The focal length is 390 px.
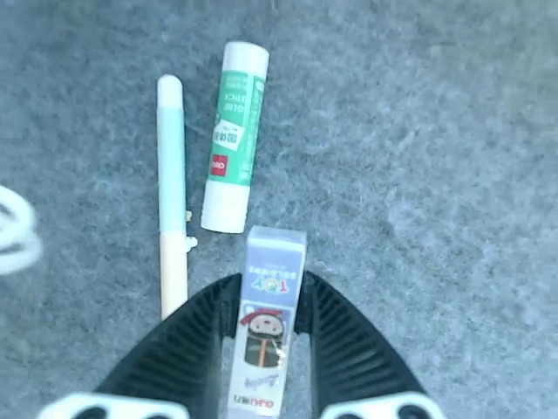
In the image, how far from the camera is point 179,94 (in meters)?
0.180

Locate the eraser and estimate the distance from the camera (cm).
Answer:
(268, 335), 11.3 cm

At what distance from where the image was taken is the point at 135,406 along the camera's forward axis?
74 mm

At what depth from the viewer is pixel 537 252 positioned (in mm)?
184

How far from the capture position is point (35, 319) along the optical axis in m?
0.196

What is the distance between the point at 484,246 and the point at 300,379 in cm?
10.8

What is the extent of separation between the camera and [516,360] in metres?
0.186

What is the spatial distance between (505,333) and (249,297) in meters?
0.140

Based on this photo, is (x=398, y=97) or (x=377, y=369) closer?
(x=377, y=369)

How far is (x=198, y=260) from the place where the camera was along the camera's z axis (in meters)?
0.192

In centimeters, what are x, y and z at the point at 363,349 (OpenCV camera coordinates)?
(1.7, 3.3, 9.2)

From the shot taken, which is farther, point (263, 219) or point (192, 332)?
point (263, 219)

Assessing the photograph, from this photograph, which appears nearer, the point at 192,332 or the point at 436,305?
the point at 192,332

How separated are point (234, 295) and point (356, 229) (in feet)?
0.284

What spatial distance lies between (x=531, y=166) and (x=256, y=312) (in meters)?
0.148

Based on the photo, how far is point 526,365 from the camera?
18.6 centimetres

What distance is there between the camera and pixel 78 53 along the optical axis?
188mm

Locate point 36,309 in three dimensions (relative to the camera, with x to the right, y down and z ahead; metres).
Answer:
(-0.126, 0.049, 0.196)
